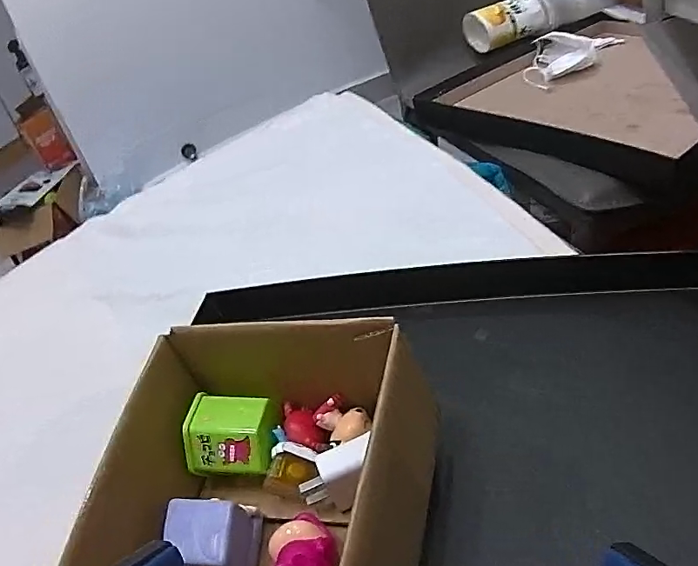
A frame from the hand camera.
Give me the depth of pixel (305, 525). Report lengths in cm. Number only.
32.6
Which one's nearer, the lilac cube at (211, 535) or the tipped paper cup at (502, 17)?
lilac cube
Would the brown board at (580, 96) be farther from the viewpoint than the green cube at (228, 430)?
yep
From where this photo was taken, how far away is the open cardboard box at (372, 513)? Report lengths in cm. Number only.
27.3
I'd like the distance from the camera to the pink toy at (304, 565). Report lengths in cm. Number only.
29.4
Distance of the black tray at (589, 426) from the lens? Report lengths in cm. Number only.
36.6
